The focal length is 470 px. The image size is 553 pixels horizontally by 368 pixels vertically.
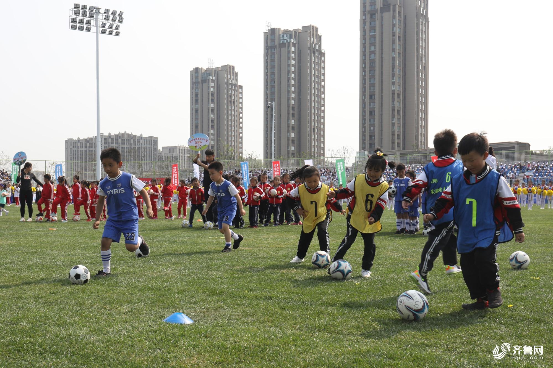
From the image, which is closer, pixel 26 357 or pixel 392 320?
pixel 26 357

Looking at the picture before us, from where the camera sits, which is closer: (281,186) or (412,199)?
(412,199)

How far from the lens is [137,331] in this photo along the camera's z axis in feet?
13.5

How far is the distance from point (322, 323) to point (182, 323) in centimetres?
131

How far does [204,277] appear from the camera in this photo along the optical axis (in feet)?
22.2

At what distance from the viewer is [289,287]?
5992mm

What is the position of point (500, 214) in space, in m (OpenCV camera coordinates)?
(2.25, 0.31, 4.68)

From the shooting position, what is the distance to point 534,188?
29.4m

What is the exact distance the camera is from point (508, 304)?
16.3 ft

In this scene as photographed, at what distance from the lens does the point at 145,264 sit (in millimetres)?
7855

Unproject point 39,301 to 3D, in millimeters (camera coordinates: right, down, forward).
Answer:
(-2713, 1343, 5336)

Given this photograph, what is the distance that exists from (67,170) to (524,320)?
4125cm

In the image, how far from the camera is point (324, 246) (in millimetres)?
7879

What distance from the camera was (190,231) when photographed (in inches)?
563

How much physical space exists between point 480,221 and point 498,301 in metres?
0.85

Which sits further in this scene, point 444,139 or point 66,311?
point 444,139

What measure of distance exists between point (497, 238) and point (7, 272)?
6.87m

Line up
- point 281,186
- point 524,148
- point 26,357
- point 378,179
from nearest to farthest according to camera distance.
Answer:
point 26,357 → point 378,179 → point 281,186 → point 524,148

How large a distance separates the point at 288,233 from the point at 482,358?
1057 cm

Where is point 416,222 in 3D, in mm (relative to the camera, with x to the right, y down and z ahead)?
(4044, 1124, 13422)

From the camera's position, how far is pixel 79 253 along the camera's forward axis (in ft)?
30.2

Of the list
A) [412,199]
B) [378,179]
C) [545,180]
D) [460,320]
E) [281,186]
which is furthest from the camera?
[545,180]

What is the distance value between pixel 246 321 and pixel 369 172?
300 centimetres
